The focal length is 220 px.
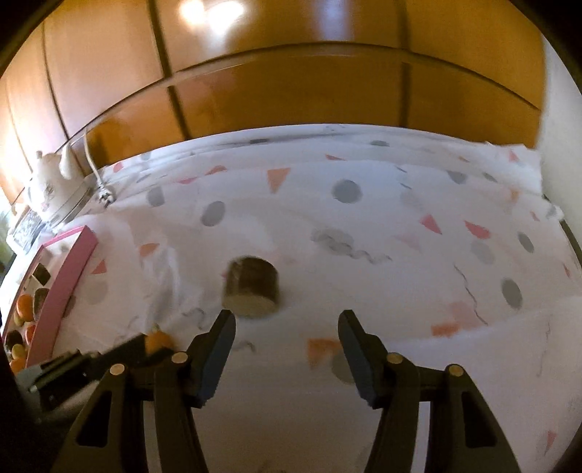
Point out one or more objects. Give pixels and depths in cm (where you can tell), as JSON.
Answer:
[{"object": "carrot", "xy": [158, 340], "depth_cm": 12.5}, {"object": "pink tray", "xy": [62, 291]}]

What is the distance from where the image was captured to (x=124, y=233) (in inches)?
8.80

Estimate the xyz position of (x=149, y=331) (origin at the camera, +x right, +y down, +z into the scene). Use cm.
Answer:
(-10.5, 6.0, 14.2)

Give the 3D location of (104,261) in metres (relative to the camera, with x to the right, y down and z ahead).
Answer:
(-0.213, 0.009, 0.199)

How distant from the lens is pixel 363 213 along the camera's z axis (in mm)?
199

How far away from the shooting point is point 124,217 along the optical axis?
0.240 m

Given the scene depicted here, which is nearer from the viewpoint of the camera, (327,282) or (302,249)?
(327,282)

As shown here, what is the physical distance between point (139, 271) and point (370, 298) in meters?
0.205

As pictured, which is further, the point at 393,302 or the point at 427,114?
the point at 427,114

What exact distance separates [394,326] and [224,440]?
127mm

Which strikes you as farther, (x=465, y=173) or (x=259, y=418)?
(x=465, y=173)

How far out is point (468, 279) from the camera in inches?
5.42

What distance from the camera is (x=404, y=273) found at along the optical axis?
153 mm

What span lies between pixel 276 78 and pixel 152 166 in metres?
0.271

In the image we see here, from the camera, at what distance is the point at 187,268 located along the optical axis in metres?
0.182

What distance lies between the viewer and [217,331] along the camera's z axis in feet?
0.308

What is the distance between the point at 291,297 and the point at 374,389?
0.096 metres

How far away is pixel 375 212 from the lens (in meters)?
0.197
